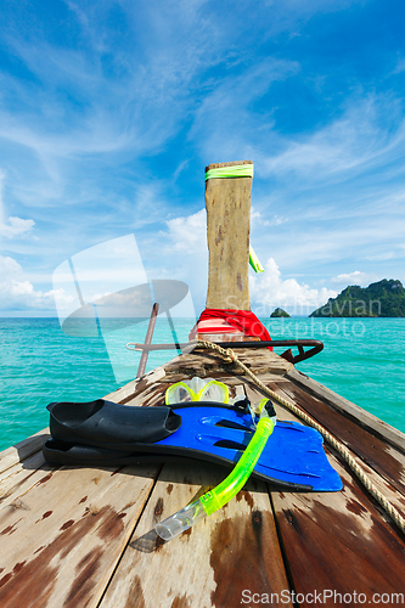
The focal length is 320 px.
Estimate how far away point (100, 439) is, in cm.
65.4
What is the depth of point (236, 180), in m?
1.81
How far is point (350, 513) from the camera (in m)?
0.56
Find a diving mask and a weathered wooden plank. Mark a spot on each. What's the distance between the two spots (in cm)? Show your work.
Diving mask: at (197, 392), depth ≈ 93.9 cm
Weathered wooden plank: at (228, 240), depth ≈ 184.7 cm
Offset across the image ≈ 64.2 cm
Depth offset = 184.7 - 93.9 = 90.8 cm
Total distance = sqrt(offset across the image^2 + depth offset^2) = sqrt(64.2^2 + 90.8^2) = 111.2 cm
